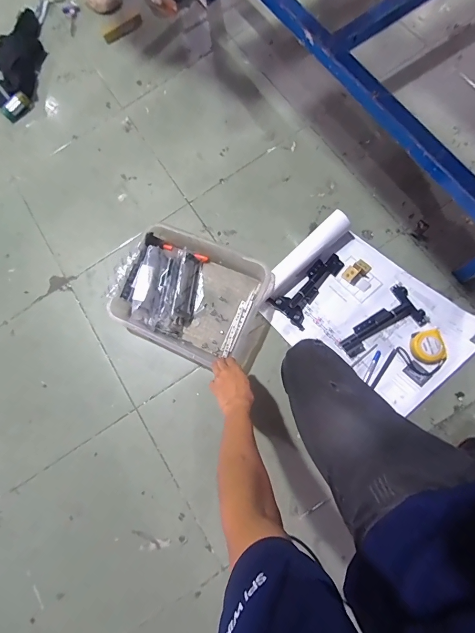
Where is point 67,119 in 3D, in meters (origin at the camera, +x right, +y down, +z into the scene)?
(-0.502, -0.583, 0.955)

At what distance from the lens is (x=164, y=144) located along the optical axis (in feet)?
3.072

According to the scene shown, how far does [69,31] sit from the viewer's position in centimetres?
99.7

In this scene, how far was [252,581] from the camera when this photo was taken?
0.779ft

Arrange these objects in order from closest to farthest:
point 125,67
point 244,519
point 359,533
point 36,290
point 244,519
point 359,533
point 36,290
point 125,67

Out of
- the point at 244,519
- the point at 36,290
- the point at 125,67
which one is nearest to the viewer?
the point at 244,519

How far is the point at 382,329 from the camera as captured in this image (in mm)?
772

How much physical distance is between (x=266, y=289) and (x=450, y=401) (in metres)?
0.466

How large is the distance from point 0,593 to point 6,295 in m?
0.698

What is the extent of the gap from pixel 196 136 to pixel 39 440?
908 mm

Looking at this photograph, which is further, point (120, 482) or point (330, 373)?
point (120, 482)

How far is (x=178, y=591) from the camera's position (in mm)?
699

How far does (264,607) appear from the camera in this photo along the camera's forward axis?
216mm

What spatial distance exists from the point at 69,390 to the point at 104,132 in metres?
0.736

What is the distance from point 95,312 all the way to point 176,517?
532mm

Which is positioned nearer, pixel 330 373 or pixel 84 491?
pixel 330 373

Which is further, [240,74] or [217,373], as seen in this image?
[240,74]

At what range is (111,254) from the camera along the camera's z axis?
0.885m

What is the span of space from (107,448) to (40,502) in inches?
7.51

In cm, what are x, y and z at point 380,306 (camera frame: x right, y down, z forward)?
(33.6, -2.5, 78.8)

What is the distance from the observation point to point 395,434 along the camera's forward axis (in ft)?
1.680

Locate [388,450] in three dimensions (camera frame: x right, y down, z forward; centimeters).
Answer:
(22.2, 19.7, 49.1)

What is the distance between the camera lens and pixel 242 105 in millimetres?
930
